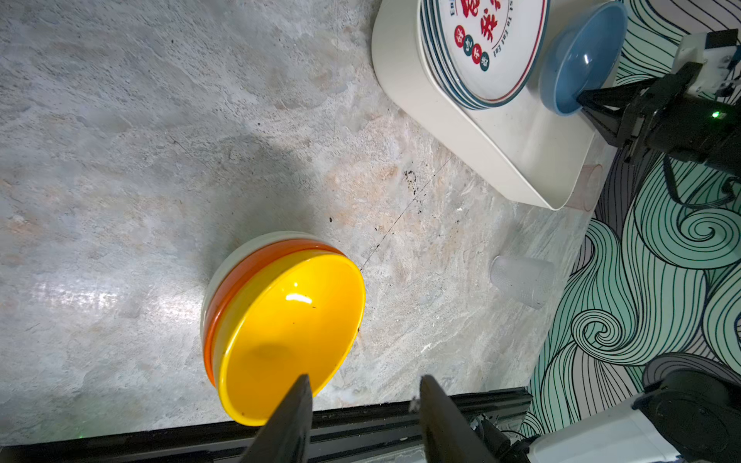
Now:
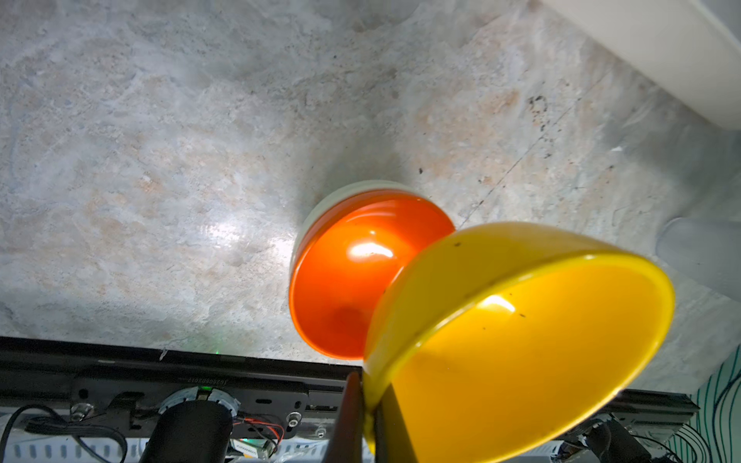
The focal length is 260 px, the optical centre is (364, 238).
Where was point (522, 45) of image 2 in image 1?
[397, 137]
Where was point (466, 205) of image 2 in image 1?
[367, 248]
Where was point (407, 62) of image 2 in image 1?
[319, 136]
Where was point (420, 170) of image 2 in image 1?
[330, 219]
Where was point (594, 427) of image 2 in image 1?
[474, 429]
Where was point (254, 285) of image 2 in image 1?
[154, 338]
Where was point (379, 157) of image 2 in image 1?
[295, 207]
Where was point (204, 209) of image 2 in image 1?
[98, 254]
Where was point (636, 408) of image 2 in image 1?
[498, 405]
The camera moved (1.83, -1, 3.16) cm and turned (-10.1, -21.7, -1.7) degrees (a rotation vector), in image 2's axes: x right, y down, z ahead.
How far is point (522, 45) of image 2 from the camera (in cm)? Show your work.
Same point in image 1: (397, 137)
Lens distortion: small, but non-square pixels can throw off triangulation
Depth ≈ 19.9 cm
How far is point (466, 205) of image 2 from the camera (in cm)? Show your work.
Same point in image 1: (367, 248)
Lens distortion: small
With the camera's turn undone = (367, 248) rotated by (10.1, 21.7, 1.7) degrees = (472, 202)
Disparity in x = 472 − 466 = 6 px, too small to triangulate
Depth ≈ 24.2 cm
